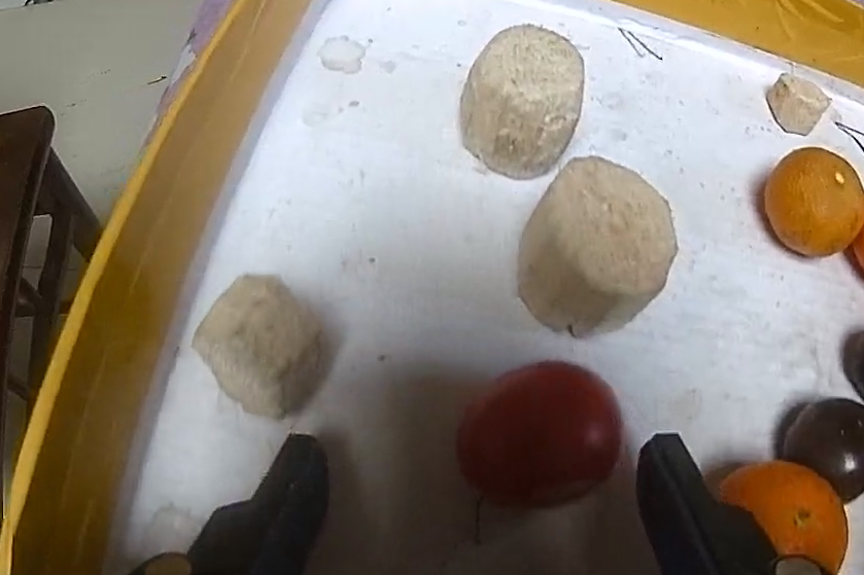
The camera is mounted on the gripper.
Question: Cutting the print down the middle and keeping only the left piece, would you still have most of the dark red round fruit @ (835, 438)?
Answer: no

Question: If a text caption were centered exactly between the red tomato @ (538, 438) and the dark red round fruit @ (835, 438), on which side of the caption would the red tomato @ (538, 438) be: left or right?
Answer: left

